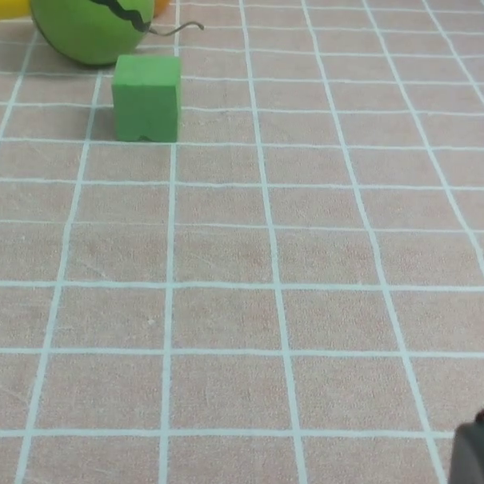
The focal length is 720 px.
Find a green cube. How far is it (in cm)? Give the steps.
Pixel: (148, 74)
Opposite edges: (145, 138), (147, 56)
Apparent size = sqrt((147 - 145)^2 + (138 - 56)^2) = 82 px
True size ≈ 4.6 cm
Distance from the camera = focal length * true size / apparent size = 720 * 4.6 / 82 = 40.4 cm
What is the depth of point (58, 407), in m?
0.27
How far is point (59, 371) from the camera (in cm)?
28.2
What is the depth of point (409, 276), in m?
0.33
